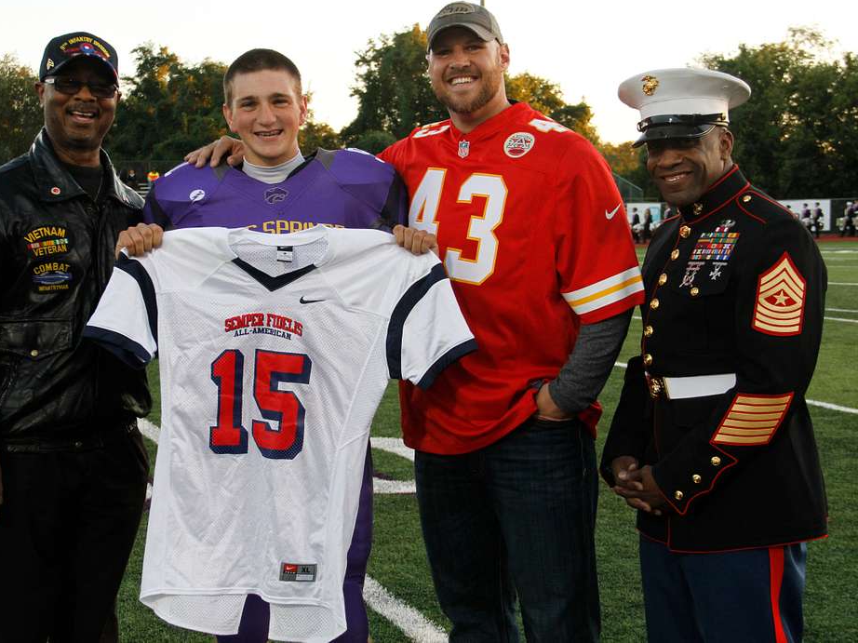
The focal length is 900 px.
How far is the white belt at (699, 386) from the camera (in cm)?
252.9
